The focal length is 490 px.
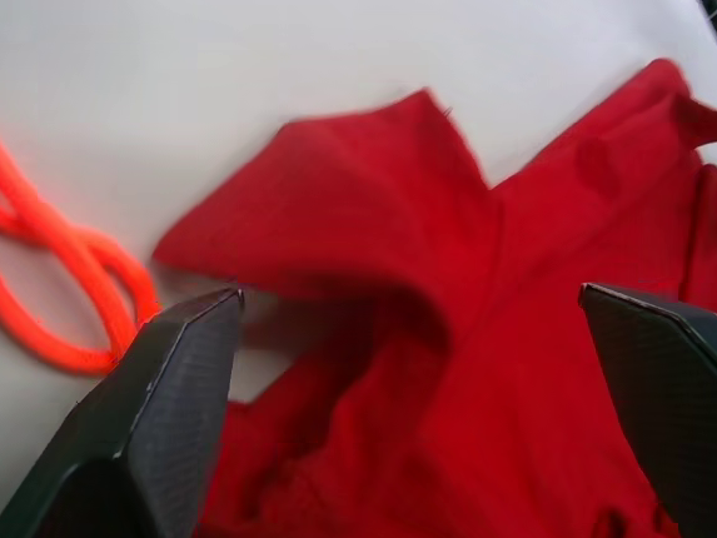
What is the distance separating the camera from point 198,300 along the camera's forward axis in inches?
3.39

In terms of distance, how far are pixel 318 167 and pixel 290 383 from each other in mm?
53

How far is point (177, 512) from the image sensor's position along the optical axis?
2.55 inches

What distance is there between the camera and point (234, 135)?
137mm

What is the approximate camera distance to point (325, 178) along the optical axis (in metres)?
0.122

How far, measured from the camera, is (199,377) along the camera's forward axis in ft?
0.243

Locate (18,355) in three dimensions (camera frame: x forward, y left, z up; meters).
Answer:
(0.098, 0.068, -0.017)

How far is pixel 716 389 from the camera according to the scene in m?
0.063

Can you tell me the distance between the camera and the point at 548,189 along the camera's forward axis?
0.670 feet

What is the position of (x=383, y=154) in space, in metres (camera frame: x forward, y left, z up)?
(0.150, -0.008, 0.035)

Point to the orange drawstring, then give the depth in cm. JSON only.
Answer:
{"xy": [45, 275], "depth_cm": 10.3}

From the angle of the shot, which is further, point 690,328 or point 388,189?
point 388,189

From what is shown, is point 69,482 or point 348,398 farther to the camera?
point 348,398

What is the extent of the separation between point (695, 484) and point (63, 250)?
11.8 cm

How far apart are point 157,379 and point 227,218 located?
0.205 ft

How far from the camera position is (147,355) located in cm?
6.6

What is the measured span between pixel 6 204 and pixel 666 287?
0.956ft

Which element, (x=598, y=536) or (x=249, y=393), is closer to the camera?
(x=249, y=393)
